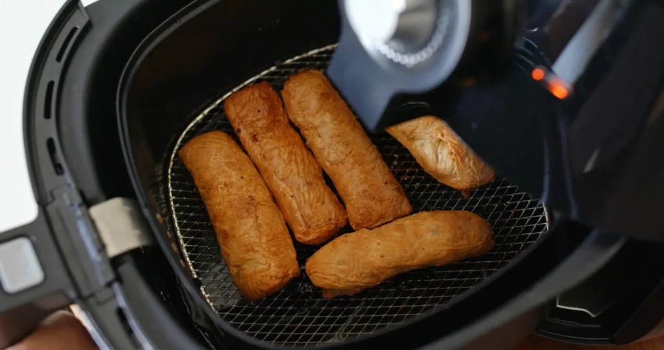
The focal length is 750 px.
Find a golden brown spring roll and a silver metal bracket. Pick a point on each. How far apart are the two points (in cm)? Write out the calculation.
Golden brown spring roll: at (397, 249), depth ~ 41.3 cm
Silver metal bracket: at (120, 225), depth ~ 34.8 cm
Difference in the image plane ~ 13.5 cm
Depth difference = 41.3 - 34.8 = 6.5 cm
Straight-line distance = sqrt(difference in the image plane**2 + depth difference**2) = sqrt(13.5**2 + 6.5**2) = 15.0 cm
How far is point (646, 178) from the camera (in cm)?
29.4
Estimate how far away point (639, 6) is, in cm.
27.7
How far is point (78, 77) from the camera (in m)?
0.381
